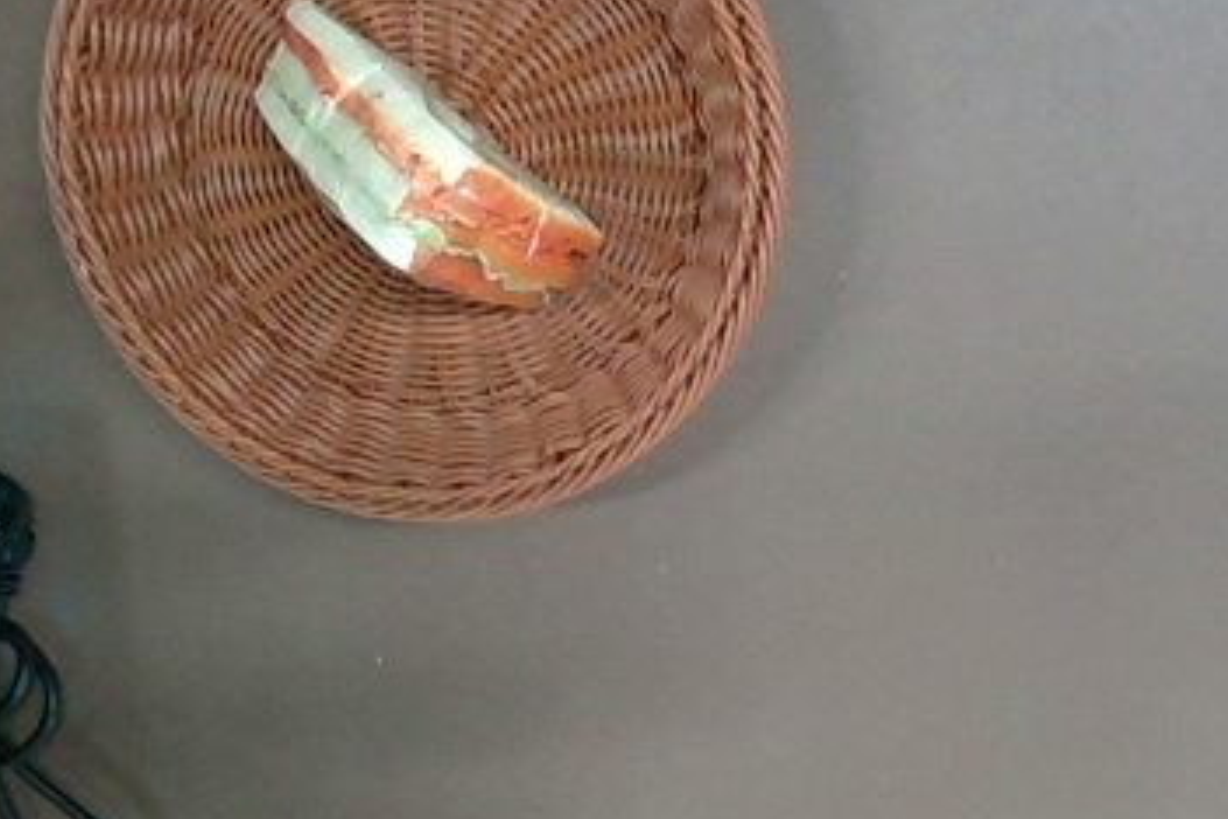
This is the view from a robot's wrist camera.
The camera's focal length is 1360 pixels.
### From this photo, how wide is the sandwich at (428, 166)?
5.7cm.

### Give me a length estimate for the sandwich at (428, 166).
14.8cm.

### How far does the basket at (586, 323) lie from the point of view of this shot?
58.5cm.

